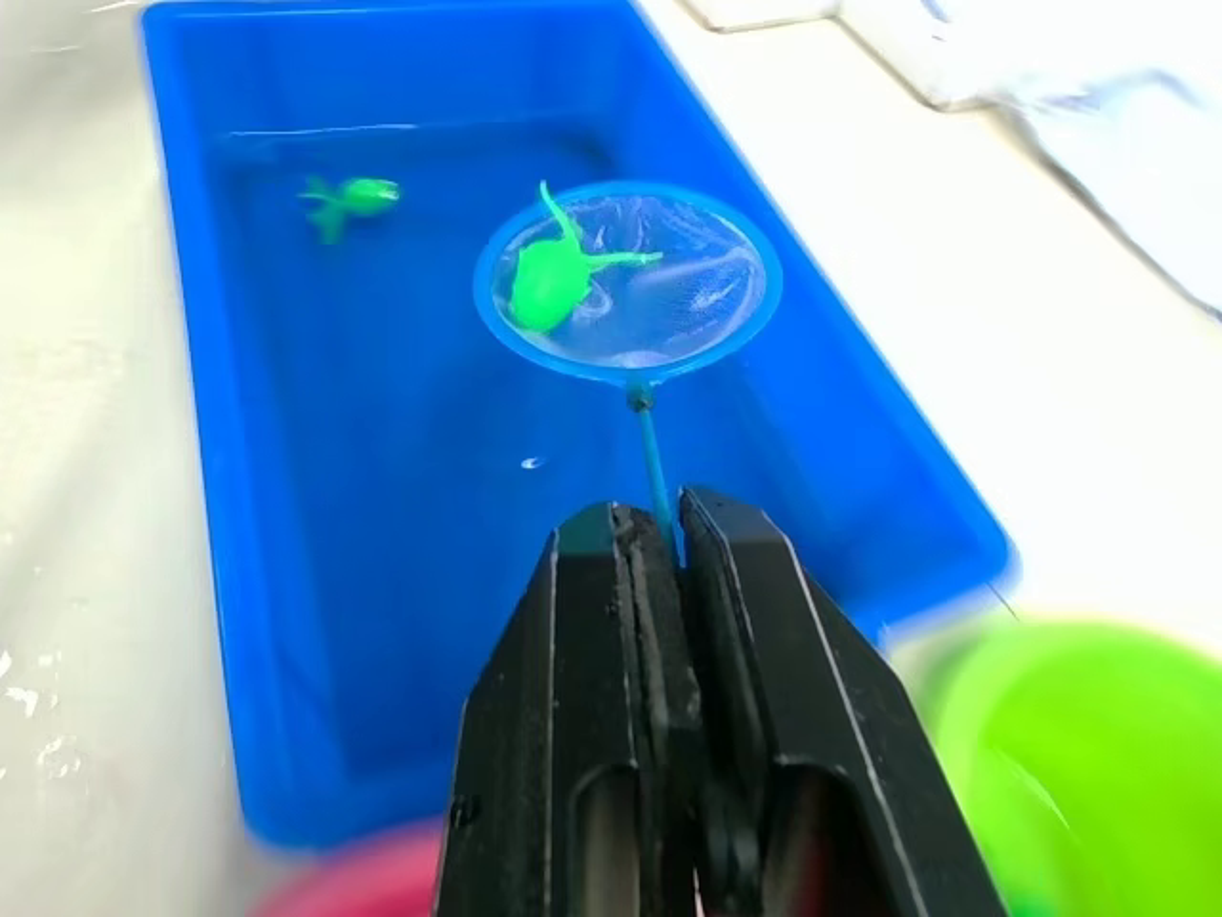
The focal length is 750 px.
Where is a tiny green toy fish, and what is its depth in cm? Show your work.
Position in the image: (363, 195)
Endpoints: (309, 219), (374, 178)
Span in the image = √((374 − 309)² + (219 − 178)²) = 77 px
True span ≈ 3.1 cm
Depth = focal length × true span / span in the image = 750 × 3.1 / 77 = 30.2 cm
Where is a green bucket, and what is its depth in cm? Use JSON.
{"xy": [1075, 734], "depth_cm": 21.2}
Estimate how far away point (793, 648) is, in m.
0.062
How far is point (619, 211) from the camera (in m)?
0.197
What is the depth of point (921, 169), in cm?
44.5
